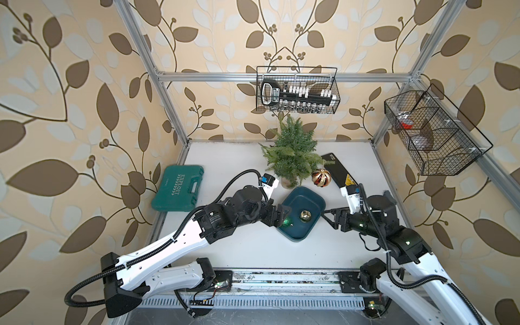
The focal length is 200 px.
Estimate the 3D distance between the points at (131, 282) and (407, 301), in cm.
69.1
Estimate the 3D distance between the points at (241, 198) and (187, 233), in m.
0.145
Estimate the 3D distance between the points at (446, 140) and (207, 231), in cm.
87.2
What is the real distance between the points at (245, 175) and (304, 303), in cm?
50.9
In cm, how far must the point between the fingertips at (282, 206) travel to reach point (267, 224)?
10.8
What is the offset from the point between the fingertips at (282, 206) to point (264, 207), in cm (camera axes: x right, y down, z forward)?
-5.7, -2.2, -11.4
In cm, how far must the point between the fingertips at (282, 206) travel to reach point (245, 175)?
16.4
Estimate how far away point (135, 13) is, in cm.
76.8
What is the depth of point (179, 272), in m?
0.578
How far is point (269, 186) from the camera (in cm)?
59.4
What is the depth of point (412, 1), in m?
0.736
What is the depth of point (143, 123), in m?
0.879
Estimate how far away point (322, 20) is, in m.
0.777
